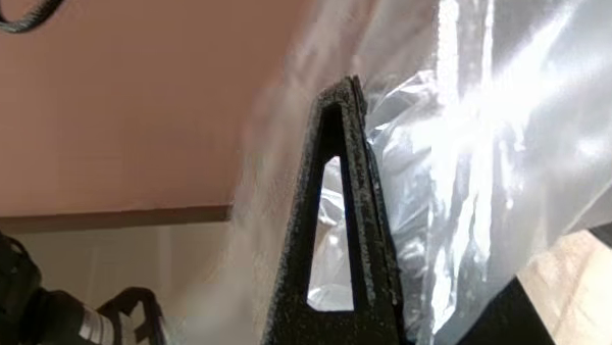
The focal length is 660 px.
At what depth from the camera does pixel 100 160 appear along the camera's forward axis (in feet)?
2.56

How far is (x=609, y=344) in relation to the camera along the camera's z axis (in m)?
0.62

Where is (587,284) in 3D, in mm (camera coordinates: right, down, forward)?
(271, 108, 643)

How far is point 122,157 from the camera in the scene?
2.579 ft

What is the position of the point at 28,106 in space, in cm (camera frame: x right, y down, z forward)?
(-30.2, -7.2, 71.6)

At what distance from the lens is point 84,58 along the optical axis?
2.313 ft

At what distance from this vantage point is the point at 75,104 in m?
0.73

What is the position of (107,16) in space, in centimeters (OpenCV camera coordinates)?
(-20.9, -16.3, 68.7)

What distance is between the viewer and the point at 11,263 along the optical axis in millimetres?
545

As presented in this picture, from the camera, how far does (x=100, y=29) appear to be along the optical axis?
69.2 centimetres

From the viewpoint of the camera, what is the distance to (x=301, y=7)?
0.75 m

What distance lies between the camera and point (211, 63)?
754mm
